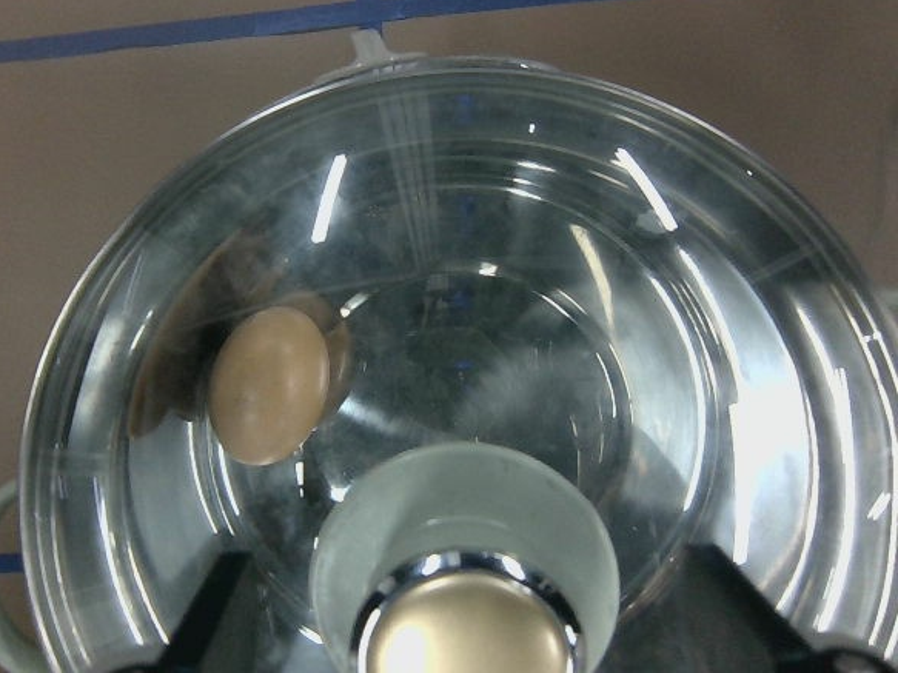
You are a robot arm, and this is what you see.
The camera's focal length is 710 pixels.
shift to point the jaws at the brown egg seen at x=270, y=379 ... 6.1 centimeters left and 2.4 centimeters up
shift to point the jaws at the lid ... 3.4 centimeters right and 6.4 centimeters up
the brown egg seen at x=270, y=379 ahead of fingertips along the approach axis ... 9.2 centimeters
